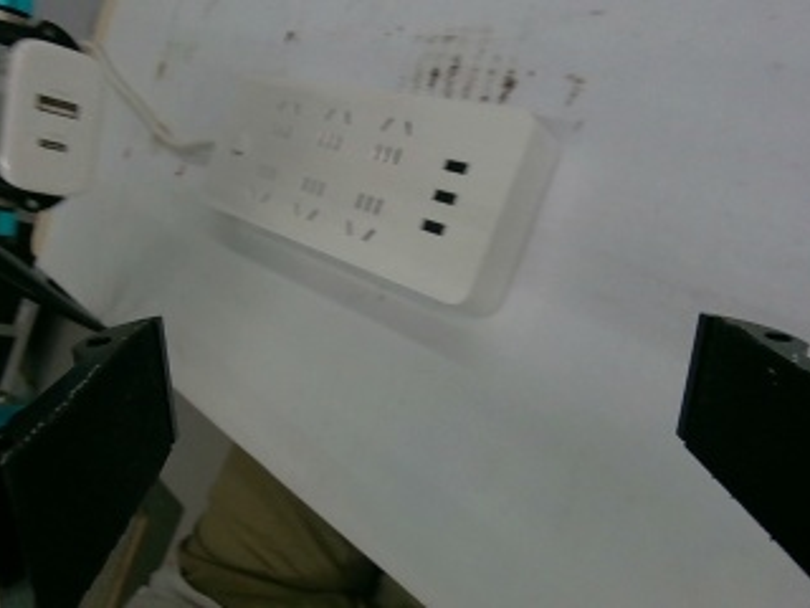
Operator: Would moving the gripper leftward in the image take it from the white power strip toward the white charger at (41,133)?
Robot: yes
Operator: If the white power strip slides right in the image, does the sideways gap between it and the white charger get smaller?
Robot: no
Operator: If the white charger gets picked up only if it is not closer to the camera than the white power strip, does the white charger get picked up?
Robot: no
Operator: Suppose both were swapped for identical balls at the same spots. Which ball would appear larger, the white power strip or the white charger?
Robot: the white charger
